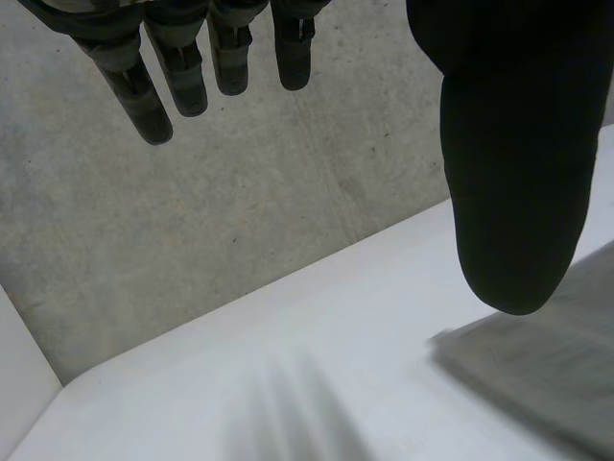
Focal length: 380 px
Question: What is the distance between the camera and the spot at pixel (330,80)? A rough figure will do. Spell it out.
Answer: sixty-nine centimetres

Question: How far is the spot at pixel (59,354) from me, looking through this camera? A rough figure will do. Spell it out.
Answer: sixty-three centimetres

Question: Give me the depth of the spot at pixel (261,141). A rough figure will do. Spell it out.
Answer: sixty-seven centimetres

